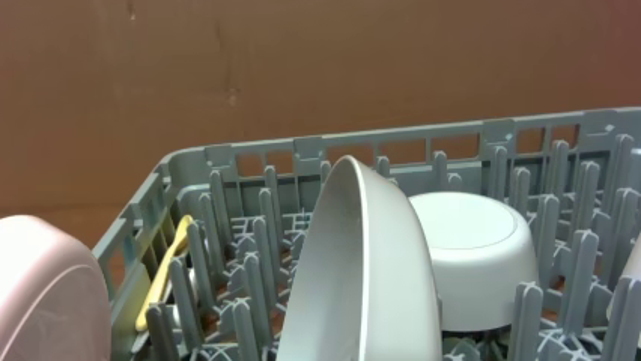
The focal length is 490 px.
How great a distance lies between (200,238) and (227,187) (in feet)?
0.391

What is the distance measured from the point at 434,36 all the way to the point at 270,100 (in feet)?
0.651

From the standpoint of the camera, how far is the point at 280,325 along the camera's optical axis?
381 mm

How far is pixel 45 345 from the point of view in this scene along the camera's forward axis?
13.9 cm

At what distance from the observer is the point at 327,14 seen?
1.849ft

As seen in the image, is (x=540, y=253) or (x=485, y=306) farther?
(x=540, y=253)

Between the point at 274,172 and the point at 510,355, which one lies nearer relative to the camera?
the point at 510,355

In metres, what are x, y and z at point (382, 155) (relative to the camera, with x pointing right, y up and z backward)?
(0.062, 0.025, -0.518)

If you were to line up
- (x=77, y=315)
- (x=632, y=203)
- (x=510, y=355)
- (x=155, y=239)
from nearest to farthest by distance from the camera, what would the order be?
(x=77, y=315), (x=510, y=355), (x=632, y=203), (x=155, y=239)

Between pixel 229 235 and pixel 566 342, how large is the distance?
307 mm

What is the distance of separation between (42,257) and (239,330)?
0.148m

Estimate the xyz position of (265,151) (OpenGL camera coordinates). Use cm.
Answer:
(-5.8, 3.0, -50.9)

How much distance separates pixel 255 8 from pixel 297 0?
0.158 feet

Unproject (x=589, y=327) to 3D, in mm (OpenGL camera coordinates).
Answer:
(183, -102, -351)

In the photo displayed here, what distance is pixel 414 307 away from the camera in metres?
0.108

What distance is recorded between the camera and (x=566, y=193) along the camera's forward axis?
0.507 m

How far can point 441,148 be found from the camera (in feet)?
1.701

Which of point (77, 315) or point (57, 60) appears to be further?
point (57, 60)

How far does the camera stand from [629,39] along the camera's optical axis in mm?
572

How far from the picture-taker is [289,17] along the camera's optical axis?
56.5cm

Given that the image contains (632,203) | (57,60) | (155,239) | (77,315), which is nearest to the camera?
(77,315)

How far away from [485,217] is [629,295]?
92 millimetres

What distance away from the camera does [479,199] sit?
36.0cm
